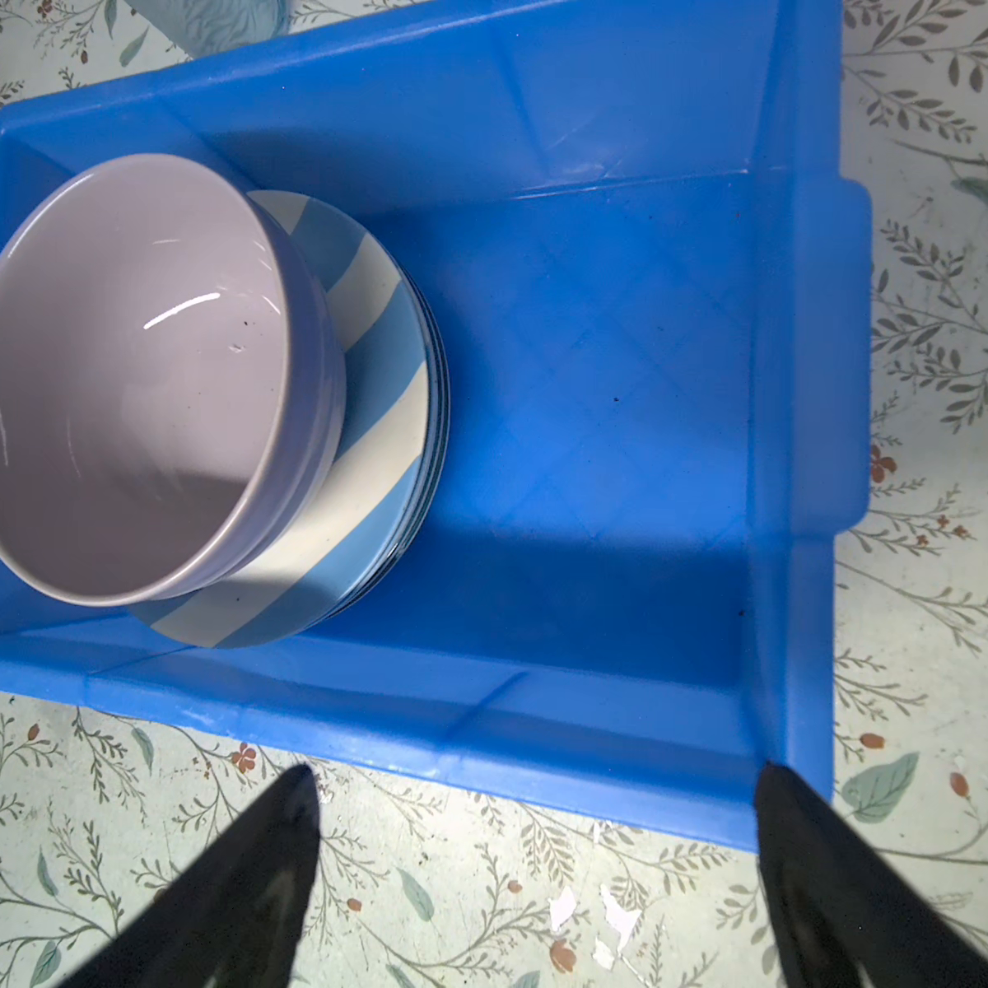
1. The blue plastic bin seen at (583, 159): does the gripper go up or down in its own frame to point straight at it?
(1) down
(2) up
2
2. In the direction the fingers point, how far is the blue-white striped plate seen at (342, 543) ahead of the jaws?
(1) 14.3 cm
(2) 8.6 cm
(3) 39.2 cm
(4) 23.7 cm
1
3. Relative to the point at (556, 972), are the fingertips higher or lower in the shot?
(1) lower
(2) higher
2
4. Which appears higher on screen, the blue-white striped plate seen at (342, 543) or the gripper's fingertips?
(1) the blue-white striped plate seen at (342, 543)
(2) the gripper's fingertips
1
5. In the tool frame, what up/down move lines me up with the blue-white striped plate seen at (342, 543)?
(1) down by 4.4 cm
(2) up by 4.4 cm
1
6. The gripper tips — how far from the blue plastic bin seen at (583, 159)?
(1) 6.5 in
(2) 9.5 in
2
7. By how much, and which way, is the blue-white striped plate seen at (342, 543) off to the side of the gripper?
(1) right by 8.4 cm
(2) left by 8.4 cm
2
